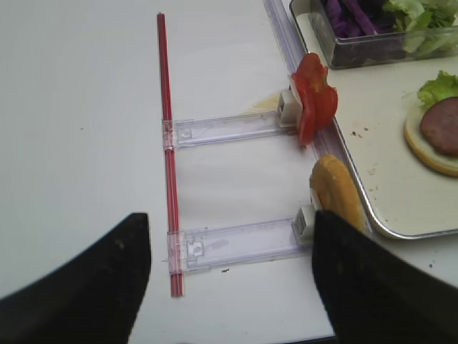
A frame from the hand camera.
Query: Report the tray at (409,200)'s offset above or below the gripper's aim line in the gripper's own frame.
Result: 8.9 centimeters down
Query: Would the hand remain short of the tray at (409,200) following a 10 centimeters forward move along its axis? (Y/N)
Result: Y
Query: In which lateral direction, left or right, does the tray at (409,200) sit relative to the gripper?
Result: Right
